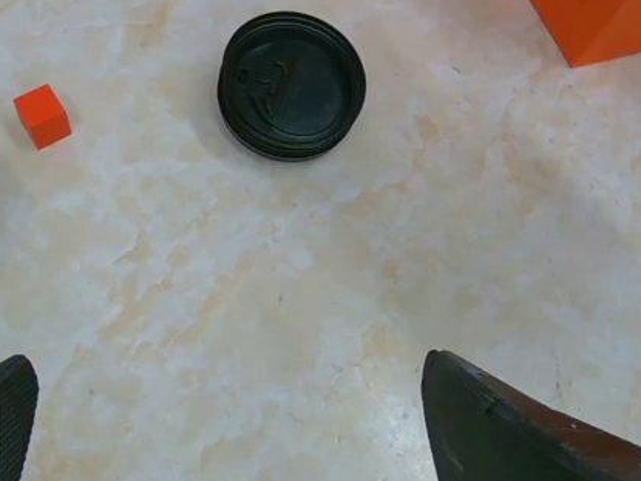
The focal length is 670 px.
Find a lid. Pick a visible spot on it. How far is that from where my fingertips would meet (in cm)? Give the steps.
Where the fingertips would meet: pixel (228, 368), depth ≈ 14.9 cm
Lid: pixel (292, 79), depth ≈ 43.6 cm
Ahead = object depth - fingertip depth = 43.6 - 14.9 = 28.7 cm
Right of the fingertips ≈ 4.2 cm
Down from the fingertips ≈ -15.1 cm
Distance = √(ahead² + right² + down²) = √(28.7² + 4.2² + (-15.1)²) = 32.7 cm
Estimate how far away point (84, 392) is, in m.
0.374
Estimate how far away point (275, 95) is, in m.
0.432
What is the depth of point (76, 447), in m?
0.362
